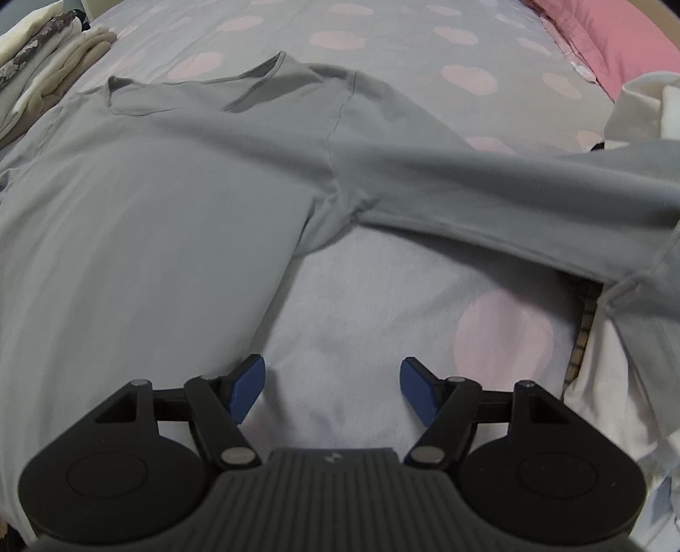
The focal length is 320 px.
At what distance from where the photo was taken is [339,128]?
9.88 inches

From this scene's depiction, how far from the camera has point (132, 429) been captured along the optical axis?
0.182 ft

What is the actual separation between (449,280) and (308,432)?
122mm

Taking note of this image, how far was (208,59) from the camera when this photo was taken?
318mm

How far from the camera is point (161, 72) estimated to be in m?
0.31

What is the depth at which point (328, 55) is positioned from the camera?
31.2 cm

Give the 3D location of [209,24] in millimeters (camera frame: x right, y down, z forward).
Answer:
(-216, -426, 384)

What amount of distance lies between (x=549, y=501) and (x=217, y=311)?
7.13 inches

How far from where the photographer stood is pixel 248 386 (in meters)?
0.11

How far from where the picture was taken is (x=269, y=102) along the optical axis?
0.27 m

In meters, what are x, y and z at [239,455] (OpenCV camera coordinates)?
(-0.020, 0.036, 0.055)

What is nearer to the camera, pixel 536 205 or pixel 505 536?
pixel 505 536

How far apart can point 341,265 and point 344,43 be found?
1.037 feet

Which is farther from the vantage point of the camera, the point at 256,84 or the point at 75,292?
the point at 256,84

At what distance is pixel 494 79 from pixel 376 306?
332mm

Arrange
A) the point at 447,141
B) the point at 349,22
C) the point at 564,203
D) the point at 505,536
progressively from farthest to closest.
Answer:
the point at 349,22, the point at 447,141, the point at 564,203, the point at 505,536

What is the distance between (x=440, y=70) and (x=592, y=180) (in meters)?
0.27

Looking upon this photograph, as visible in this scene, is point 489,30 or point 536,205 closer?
point 536,205

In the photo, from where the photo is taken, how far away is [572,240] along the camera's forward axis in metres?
0.13

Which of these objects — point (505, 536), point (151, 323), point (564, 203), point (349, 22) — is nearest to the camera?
point (505, 536)

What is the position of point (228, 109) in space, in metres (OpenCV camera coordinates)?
(-0.105, -0.159, 0.265)

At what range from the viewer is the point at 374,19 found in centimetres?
37.7

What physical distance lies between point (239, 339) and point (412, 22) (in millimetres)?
511
